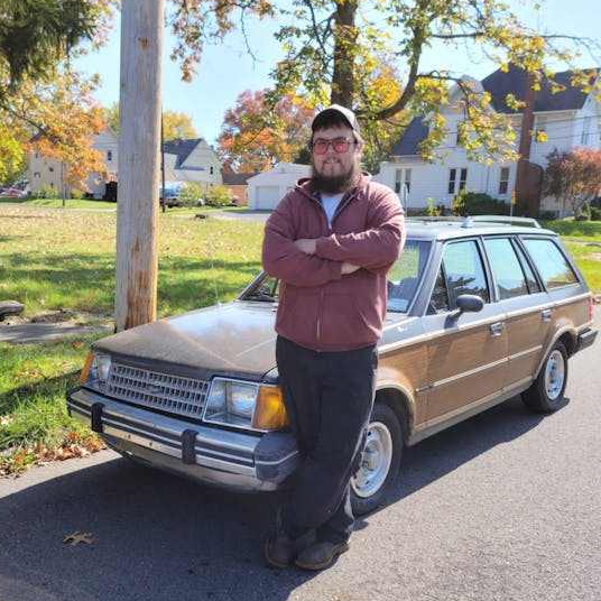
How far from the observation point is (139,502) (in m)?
3.78

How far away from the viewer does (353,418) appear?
3030 mm

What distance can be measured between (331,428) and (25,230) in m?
18.4

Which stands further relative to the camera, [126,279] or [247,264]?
[247,264]

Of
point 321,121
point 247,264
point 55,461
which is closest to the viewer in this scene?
point 321,121

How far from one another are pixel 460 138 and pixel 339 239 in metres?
11.3

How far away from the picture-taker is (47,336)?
278 inches

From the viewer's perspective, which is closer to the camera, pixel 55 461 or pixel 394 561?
pixel 394 561

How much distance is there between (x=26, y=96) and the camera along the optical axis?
2031 cm

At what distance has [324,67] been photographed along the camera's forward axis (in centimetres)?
1166

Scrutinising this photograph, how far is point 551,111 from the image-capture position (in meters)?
36.7

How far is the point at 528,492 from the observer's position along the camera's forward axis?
409cm

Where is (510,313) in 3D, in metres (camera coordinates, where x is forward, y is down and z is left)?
(4.89, 0.10, -1.64)

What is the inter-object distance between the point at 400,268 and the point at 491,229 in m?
1.17

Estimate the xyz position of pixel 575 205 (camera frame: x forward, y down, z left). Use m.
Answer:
(35.81, -5.43, -15.73)

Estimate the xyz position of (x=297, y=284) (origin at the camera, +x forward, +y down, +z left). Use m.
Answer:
(2.96, -0.08, 0.01)

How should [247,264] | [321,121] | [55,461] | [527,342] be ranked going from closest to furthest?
1. [321,121]
2. [55,461]
3. [527,342]
4. [247,264]

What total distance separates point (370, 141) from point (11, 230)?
37.8ft

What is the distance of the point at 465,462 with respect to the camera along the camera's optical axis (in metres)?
4.57

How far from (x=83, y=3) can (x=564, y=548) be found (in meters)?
13.4

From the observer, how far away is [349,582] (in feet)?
10.0

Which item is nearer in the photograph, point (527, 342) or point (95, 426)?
point (95, 426)

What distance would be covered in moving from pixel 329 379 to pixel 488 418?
10.2 feet
